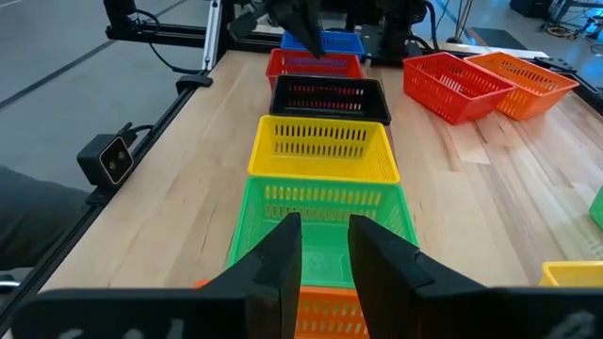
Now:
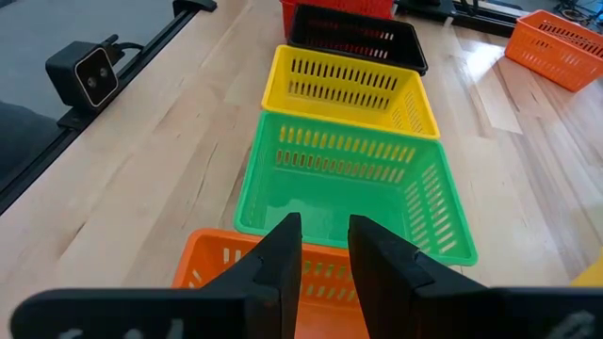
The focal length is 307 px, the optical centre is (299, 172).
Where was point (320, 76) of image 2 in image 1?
[300, 136]
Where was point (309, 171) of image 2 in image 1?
hidden
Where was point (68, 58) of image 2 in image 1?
[94, 150]
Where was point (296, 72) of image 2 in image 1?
[279, 135]
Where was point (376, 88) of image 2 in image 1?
[349, 140]
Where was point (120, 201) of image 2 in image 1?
[138, 262]
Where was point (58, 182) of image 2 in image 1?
[88, 250]
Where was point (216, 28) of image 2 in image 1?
[213, 101]
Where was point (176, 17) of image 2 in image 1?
[179, 95]
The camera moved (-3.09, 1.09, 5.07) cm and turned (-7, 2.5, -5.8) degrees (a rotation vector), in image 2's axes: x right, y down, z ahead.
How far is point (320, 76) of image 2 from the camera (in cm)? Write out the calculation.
In image 1: (300, 136)
Lens distortion: small
With the camera's turn undone = (300, 136) rotated by (7, -2.5, 5.8) degrees = (292, 97)
Disparity in x = 292 - 320 = -28 px
Pixels from centre = 292 - 299 = -7 px
Depth = (focal length * move right - pixels from centre * move ahead) / disparity = (307 * (-3.09) - (-7) * 5.07) / (-28) = (-948.63 - (-35.49)) / (-28) = -913.14 / (-28) = 32.6 cm
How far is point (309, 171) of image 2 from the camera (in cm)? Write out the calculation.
In image 1: hidden, so can't triangulate
Estimated depth ≈ 28.3 cm
